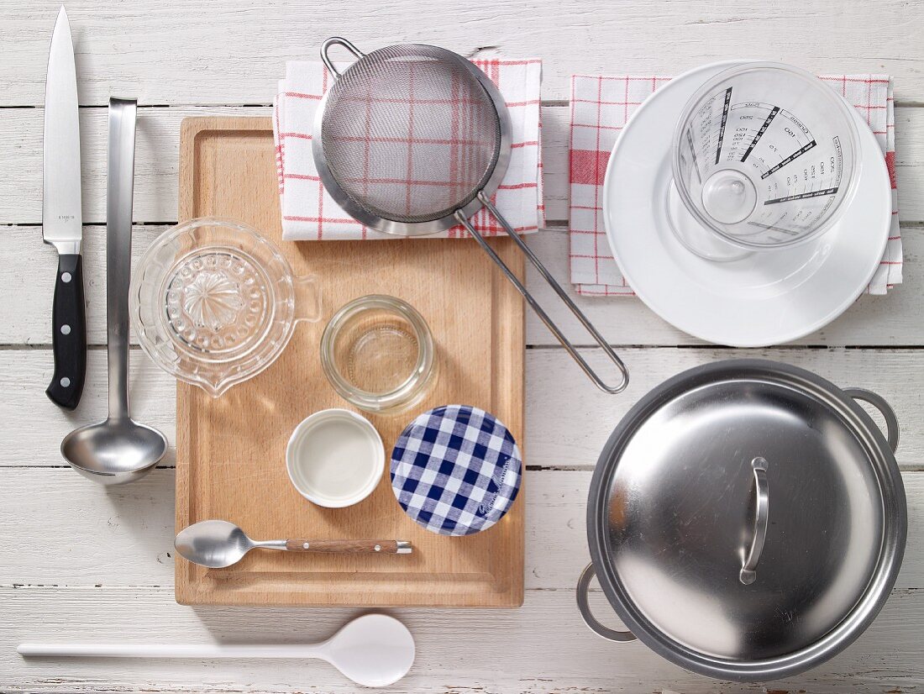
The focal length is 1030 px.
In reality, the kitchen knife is 3.1 centimetres wide.
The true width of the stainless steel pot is 22.1 centimetres.
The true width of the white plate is 21.0 centimetres.
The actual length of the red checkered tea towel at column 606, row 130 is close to 25.0 centimetres.
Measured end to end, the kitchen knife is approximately 31.6 centimetres.
